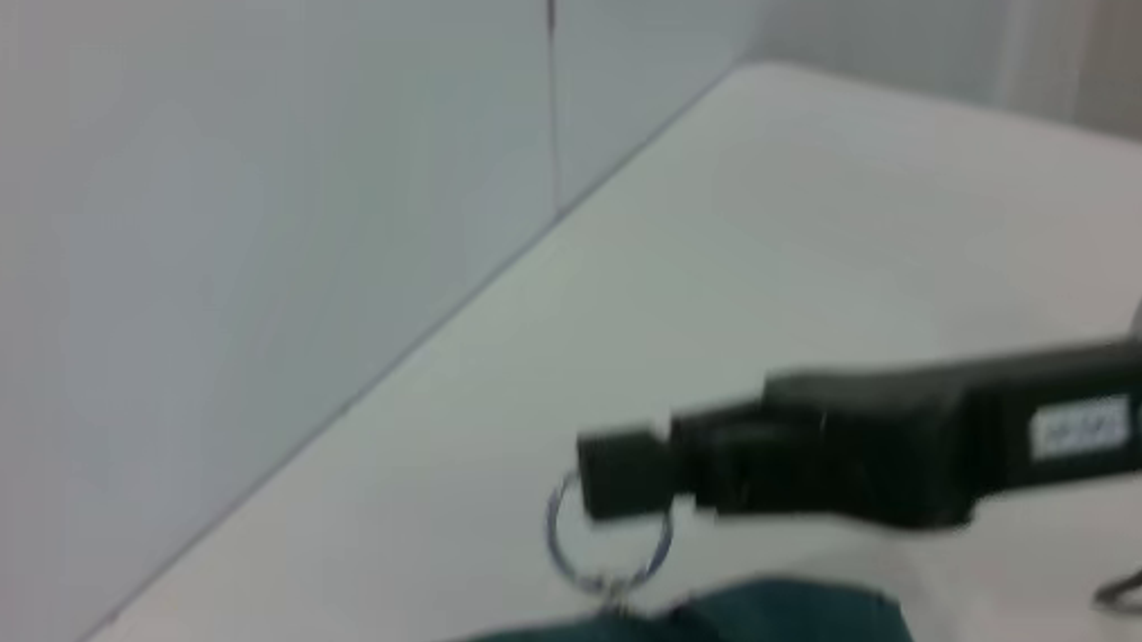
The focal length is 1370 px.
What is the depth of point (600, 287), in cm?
65.2
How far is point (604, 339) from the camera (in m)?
0.62
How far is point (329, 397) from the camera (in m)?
0.58
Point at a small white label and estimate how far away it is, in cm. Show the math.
Position in the image: (1075, 429)
Edge pixels: (1031, 436), (1129, 420)
Size in pixels = sqrt((1129 - 1031)^2 + (436 - 420)^2) = 99 px
Physical size ≈ 2.6 cm
Depth = focal length * physical size / size in pixels = 1370 * 2.6 / 99 = 36.0 cm
